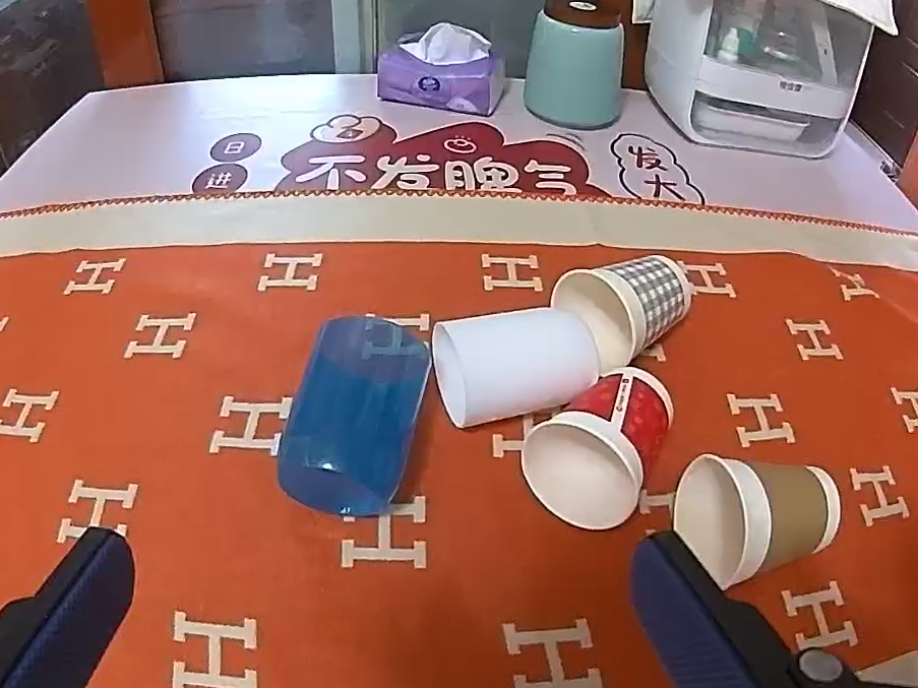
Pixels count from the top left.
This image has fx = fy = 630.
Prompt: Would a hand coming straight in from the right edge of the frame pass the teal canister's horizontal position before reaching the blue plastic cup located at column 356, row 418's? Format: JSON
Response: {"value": "yes"}

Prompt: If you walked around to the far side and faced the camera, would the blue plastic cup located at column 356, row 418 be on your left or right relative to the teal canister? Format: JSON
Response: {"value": "right"}

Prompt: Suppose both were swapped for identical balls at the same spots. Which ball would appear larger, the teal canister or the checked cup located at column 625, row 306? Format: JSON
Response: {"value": "the checked cup"}

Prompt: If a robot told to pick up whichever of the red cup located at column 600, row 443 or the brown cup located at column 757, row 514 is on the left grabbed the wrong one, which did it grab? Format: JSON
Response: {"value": "the brown cup"}

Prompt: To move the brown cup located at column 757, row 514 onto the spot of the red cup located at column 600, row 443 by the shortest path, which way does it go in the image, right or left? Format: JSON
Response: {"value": "left"}

